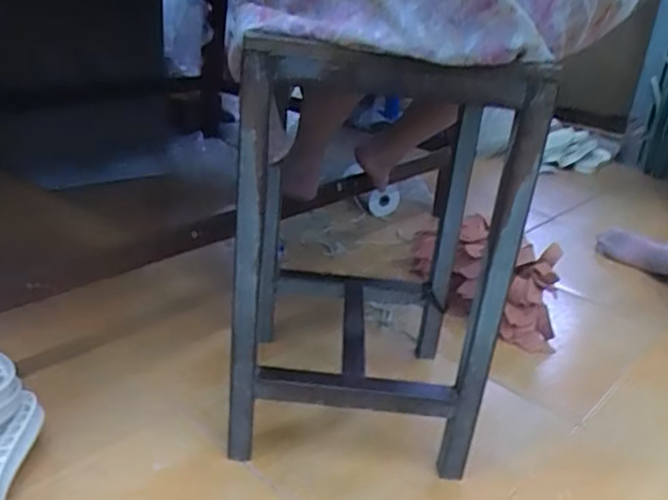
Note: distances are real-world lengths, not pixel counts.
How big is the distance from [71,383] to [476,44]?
74.6 centimetres

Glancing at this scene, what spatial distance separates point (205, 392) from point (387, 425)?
10.40 inches

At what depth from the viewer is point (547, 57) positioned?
604 mm

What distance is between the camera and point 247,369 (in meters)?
0.739

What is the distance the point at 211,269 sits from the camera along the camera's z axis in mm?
1211

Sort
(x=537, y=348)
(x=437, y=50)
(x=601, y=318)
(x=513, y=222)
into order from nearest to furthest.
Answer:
(x=437, y=50) → (x=513, y=222) → (x=537, y=348) → (x=601, y=318)

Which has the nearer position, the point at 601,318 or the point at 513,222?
the point at 513,222

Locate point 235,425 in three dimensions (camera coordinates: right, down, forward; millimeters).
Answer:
(-118, 212, 770)

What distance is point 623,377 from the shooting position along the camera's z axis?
1.073 metres

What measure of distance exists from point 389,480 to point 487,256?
316mm

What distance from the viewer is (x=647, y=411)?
980mm

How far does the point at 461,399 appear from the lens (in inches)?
29.47

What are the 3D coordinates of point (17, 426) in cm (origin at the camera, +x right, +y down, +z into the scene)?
(-37.4, 20.9, 75.6)

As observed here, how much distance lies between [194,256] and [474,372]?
0.618 m

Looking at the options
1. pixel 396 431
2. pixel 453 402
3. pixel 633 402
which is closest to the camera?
pixel 453 402

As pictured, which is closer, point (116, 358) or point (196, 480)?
point (196, 480)

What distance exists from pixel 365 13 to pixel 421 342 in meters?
0.575

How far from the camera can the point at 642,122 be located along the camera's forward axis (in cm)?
222.8

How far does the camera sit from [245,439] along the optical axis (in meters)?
0.780

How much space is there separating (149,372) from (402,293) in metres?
0.406

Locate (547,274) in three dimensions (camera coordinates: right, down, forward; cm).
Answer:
(37.4, 4.3, 112.0)

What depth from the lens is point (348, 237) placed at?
1450 millimetres
